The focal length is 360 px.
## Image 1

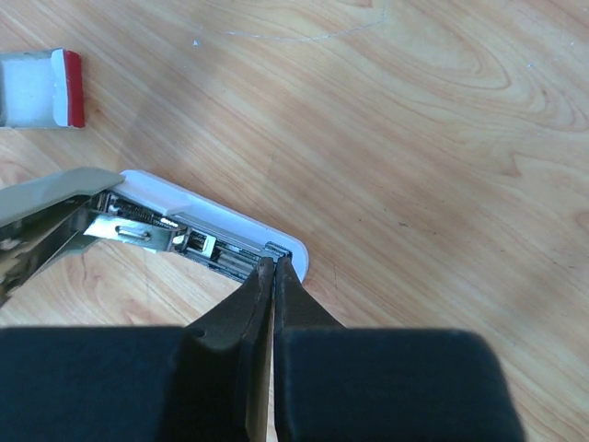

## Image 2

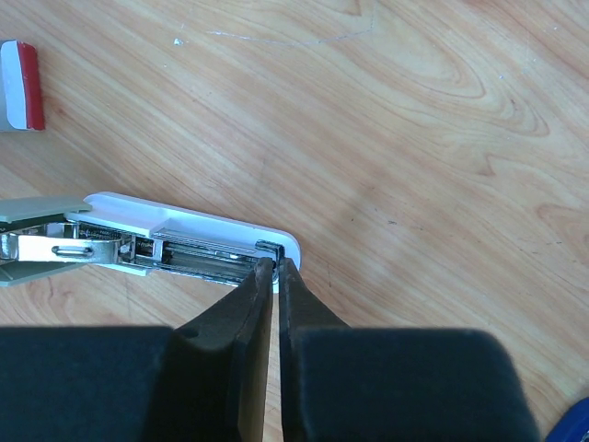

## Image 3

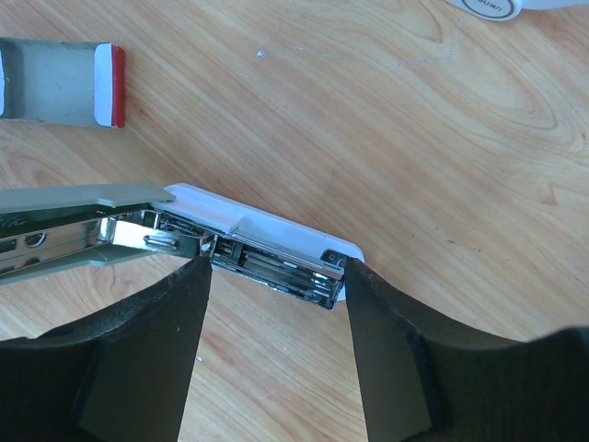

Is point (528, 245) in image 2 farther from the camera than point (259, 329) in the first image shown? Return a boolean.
True
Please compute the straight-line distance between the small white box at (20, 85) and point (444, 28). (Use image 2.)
Approximately 7 inches.
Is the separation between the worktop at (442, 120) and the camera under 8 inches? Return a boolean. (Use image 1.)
True
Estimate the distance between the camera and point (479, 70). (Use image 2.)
Approximately 6 inches.
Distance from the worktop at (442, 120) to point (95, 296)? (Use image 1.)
Approximately 8 inches.
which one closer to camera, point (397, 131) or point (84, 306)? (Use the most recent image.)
Point (397, 131).
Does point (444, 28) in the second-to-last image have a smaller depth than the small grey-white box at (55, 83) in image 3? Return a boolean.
True
